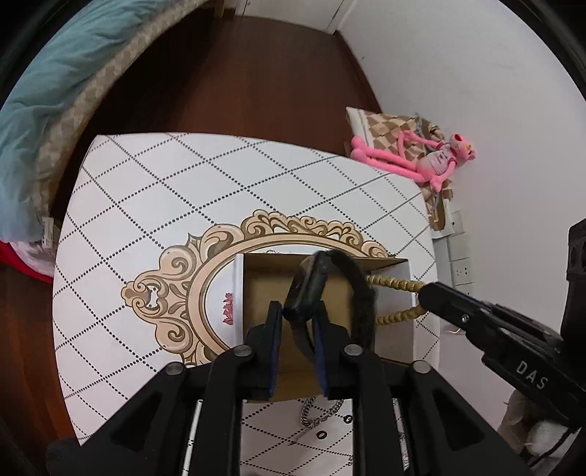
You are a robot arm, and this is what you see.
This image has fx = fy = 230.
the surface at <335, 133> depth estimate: 94.1 cm
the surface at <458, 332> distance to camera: 60.1 cm
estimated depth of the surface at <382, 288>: 25.4 cm
